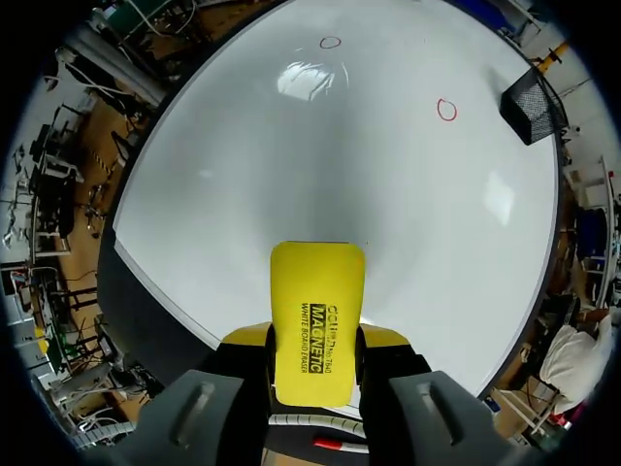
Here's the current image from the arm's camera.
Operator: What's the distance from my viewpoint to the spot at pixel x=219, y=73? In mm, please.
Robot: 182 mm
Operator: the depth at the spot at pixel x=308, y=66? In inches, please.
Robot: 6.8 in
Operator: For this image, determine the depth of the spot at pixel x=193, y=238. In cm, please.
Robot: 18.0 cm
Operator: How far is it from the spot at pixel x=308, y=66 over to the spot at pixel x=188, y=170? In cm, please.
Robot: 17.8 cm
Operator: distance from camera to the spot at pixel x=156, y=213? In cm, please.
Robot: 18.4 cm
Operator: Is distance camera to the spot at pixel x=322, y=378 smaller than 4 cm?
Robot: No
